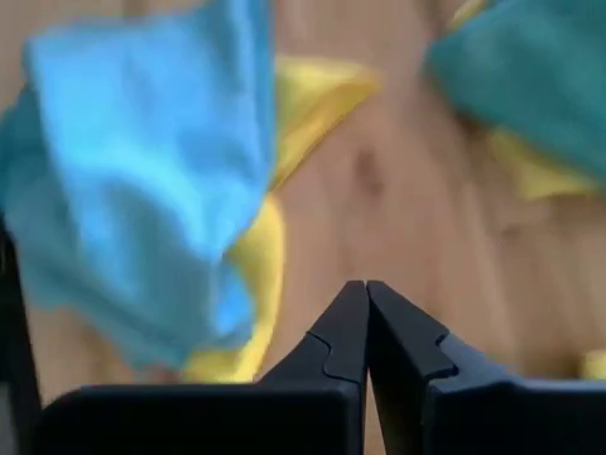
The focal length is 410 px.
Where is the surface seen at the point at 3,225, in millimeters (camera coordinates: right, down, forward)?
(-200, -1, 285)

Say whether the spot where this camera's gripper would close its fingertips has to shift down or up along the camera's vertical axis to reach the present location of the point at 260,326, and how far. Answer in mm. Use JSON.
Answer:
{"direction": "down", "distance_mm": 43}

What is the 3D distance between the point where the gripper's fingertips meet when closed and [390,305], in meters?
0.02

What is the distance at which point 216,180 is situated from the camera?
23.0 cm

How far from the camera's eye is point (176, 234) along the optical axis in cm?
19.1

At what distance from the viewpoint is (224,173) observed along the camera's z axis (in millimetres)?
235

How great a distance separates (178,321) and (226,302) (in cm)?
2.6

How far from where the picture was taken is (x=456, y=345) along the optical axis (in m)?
0.07

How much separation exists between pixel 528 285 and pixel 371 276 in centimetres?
10.1

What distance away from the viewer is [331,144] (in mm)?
277

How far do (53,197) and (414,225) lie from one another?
7.98 inches

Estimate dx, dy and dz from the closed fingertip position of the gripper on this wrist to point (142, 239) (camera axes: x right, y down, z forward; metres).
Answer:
(-0.092, -0.013, 0.086)

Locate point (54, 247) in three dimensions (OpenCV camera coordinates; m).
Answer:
(-0.115, 0.009, 0.196)

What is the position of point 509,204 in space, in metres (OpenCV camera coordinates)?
(0.136, -0.015, 0.260)

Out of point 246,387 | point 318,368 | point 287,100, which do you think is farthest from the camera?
point 287,100

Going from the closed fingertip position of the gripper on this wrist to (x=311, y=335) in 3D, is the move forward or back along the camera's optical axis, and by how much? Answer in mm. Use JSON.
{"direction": "back", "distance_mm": 34}

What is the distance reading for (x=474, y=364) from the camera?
0.06 m

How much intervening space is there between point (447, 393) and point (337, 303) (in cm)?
3.9

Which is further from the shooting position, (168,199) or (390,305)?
(168,199)

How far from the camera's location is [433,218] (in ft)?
0.87

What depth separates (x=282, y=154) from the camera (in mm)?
274

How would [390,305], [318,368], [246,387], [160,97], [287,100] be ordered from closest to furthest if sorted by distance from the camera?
[246,387] → [318,368] → [390,305] → [160,97] → [287,100]

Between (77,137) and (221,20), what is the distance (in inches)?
5.09

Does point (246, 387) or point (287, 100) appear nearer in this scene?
point (246, 387)

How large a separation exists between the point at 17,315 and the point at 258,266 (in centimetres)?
17.4

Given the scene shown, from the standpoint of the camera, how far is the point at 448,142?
268 millimetres

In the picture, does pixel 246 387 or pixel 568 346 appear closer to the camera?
pixel 246 387
